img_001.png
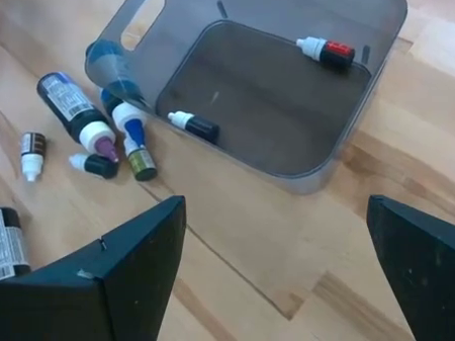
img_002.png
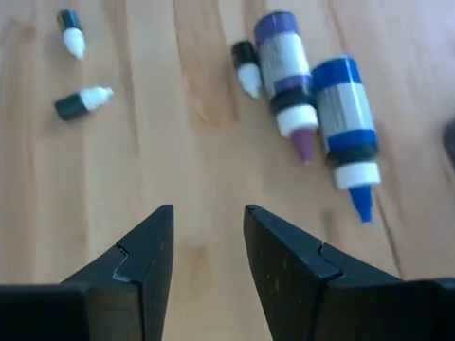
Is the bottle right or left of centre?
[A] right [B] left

A

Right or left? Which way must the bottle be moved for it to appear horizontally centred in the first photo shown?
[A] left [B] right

B

